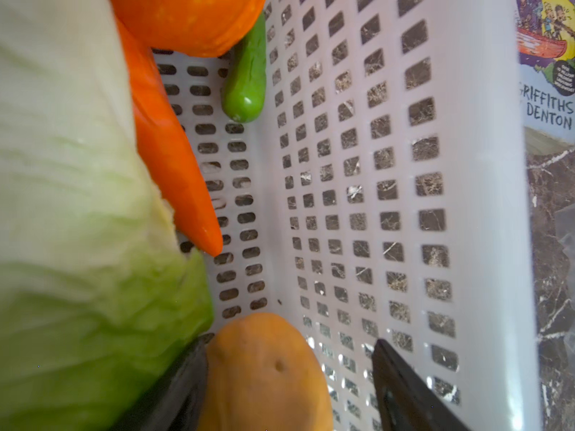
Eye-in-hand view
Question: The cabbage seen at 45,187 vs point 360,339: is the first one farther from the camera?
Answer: nope

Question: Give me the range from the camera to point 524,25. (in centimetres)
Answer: 20.7 centimetres

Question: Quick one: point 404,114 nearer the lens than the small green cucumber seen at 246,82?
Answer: yep

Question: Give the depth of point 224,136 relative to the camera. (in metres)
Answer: 0.138 metres

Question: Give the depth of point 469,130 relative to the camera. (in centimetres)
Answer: 6.5 centimetres

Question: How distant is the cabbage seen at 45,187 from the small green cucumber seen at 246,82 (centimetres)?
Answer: 10.0 centimetres

